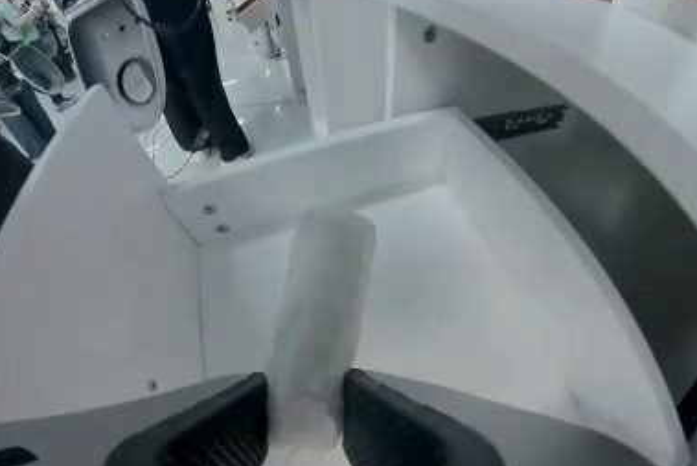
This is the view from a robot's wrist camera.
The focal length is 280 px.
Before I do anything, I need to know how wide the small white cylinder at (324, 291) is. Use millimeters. Best guess: 31 millimeters.
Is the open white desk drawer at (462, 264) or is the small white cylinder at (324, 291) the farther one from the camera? I'd go with the open white desk drawer.
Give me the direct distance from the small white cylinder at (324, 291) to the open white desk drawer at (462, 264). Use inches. ~7.3 inches
